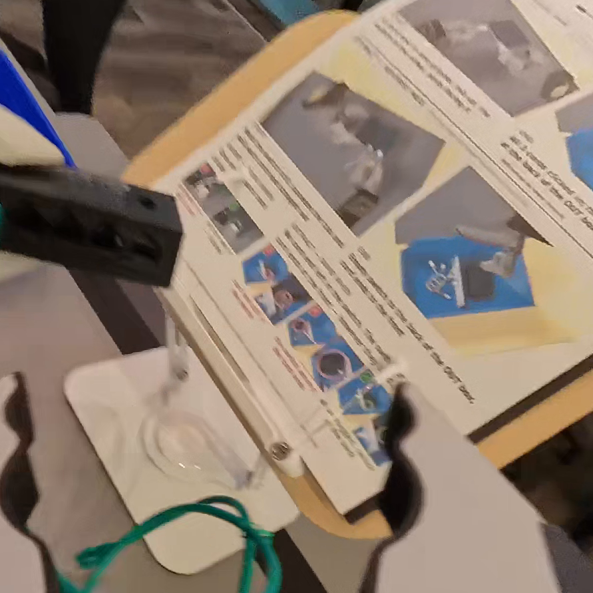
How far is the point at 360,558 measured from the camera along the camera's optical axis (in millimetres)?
494

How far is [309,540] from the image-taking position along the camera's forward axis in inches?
19.01

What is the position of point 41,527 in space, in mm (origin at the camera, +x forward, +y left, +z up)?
(374, 204, -185)

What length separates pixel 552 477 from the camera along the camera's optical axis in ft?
6.456

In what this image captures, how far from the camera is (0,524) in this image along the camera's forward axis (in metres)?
0.072

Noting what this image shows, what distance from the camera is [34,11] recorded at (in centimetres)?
263.6

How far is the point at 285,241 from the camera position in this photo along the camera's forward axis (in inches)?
15.65

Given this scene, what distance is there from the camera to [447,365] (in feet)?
1.129

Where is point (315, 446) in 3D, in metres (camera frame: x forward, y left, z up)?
(0.328, -0.012, -0.096)

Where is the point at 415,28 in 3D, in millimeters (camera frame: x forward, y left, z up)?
(451, -76, 173)

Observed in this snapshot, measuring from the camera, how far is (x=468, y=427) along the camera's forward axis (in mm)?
327

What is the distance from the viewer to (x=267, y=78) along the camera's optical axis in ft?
1.493
